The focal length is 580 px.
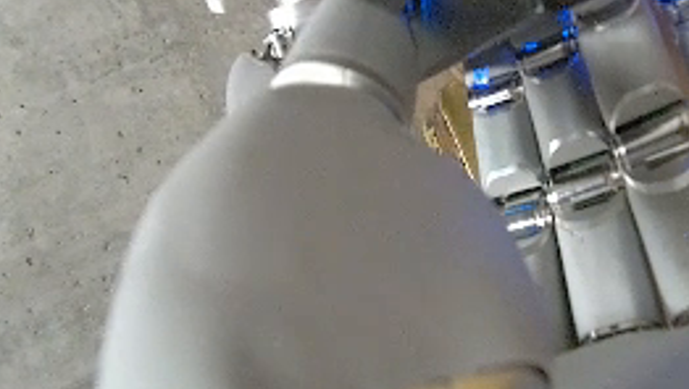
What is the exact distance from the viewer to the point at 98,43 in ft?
2.800

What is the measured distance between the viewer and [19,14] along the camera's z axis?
0.838 meters

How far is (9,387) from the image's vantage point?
36.17 inches

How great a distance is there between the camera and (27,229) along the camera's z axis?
88.5 centimetres

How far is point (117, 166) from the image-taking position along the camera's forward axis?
0.883m

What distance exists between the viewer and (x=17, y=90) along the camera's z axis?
33.62 inches

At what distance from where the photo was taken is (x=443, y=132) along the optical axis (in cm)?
50.0
